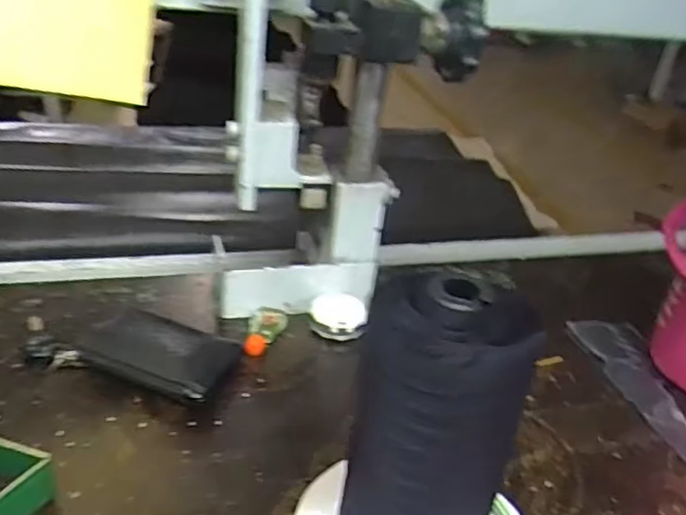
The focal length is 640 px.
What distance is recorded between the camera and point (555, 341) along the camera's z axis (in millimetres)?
579

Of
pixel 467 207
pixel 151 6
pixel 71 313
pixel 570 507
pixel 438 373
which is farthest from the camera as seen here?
pixel 467 207

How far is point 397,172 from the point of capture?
6.874 ft

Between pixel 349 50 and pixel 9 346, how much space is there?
342mm

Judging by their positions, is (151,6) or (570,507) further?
(151,6)

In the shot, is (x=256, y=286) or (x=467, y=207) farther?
(x=467, y=207)

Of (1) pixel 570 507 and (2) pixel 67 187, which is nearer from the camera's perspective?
(1) pixel 570 507

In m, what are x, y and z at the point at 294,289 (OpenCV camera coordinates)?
(-0.043, 0.028, 0.557)

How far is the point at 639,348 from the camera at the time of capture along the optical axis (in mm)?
566

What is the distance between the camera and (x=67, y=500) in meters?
0.374

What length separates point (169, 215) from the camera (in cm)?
138.0

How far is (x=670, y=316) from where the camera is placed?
536mm

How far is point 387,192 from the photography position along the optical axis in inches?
21.09

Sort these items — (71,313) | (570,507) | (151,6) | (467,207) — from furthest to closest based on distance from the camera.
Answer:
(467,207) → (71,313) → (151,6) → (570,507)

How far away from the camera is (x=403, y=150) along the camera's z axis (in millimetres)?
2125

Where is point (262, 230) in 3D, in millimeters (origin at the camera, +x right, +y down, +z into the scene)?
(-161, -54, 1277)

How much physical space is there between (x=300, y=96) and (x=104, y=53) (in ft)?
0.496

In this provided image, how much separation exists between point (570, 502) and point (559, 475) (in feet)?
0.073

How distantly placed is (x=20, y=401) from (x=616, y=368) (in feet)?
1.609

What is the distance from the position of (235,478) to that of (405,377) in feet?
0.590

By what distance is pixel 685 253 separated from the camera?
522mm

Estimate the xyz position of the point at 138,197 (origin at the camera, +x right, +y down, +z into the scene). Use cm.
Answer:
(-45.5, -13.3, 141.7)

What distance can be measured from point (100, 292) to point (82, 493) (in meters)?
0.225
